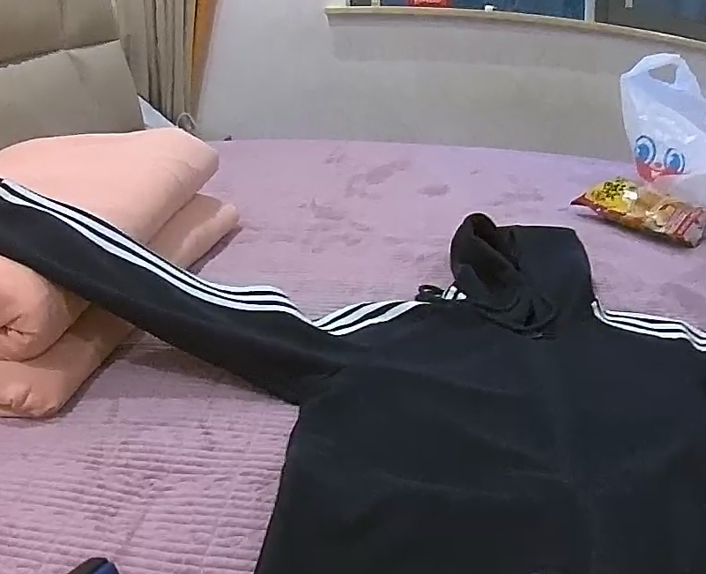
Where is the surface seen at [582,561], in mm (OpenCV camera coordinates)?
(173, 196, 435)

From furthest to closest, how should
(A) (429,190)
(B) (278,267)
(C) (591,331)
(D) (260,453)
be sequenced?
(A) (429,190) > (B) (278,267) > (C) (591,331) > (D) (260,453)

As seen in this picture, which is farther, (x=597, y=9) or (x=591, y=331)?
(x=597, y=9)

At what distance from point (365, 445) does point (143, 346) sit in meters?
0.350

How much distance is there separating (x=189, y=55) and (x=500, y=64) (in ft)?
3.738

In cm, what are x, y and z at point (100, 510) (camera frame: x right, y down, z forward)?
(-21.5, 18.4, 50.4)

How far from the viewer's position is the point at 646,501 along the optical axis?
494mm

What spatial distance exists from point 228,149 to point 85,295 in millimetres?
1218

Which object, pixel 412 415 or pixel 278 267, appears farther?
pixel 278 267

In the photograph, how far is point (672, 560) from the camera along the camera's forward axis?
43.3 cm

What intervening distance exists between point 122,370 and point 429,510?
41.2 centimetres

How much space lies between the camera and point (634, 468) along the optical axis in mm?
535

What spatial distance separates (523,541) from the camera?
457 mm

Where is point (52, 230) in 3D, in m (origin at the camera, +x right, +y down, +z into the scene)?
(-0.337, -0.074, 0.691)

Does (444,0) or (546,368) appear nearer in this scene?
(546,368)

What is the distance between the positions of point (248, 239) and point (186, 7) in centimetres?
154.6

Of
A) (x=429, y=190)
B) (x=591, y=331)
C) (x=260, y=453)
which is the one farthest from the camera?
(x=429, y=190)

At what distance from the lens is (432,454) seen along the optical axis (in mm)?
555

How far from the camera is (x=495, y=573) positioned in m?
0.430

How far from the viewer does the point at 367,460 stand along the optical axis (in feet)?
1.781

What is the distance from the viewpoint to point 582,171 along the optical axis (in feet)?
5.263

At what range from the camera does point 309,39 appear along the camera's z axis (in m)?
2.362

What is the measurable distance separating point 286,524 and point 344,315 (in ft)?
1.282
